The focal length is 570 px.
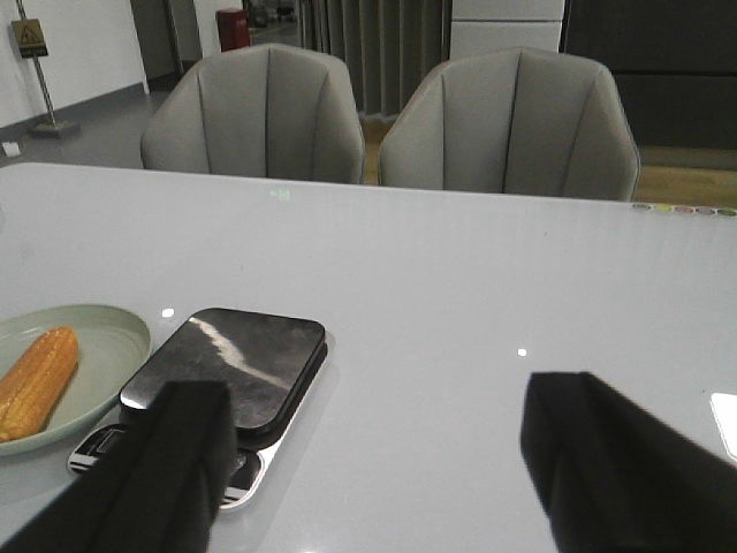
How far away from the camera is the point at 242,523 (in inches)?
15.39

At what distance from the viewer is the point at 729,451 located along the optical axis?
0.444 m

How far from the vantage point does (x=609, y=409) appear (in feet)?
0.346

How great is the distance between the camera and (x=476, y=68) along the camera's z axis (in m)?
1.148

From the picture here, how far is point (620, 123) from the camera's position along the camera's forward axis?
39.59 inches

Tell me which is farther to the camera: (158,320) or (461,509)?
(158,320)

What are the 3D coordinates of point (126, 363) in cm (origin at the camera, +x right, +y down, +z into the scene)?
(-22.3, 9.4, 53.3)

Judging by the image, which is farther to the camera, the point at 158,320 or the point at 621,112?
the point at 621,112

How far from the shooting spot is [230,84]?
124.9cm

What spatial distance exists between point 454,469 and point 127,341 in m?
0.337

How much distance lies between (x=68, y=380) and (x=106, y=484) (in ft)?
1.649

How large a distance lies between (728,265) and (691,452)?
0.718 meters

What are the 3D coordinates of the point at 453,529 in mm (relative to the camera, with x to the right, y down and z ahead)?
(60, 181, 388)

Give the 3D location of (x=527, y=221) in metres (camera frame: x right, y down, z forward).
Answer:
(0.233, -0.059, 0.815)

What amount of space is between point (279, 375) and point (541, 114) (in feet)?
2.811

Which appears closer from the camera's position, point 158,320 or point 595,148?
point 158,320

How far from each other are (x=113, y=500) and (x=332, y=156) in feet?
3.701

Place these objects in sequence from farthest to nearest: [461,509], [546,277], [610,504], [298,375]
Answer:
1. [546,277]
2. [298,375]
3. [461,509]
4. [610,504]

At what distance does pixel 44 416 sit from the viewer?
18.17 inches

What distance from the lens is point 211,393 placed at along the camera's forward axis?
103 millimetres

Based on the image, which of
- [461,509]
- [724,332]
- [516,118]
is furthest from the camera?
[516,118]

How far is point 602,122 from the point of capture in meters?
1.023

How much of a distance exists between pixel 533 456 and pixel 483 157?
3.636 ft
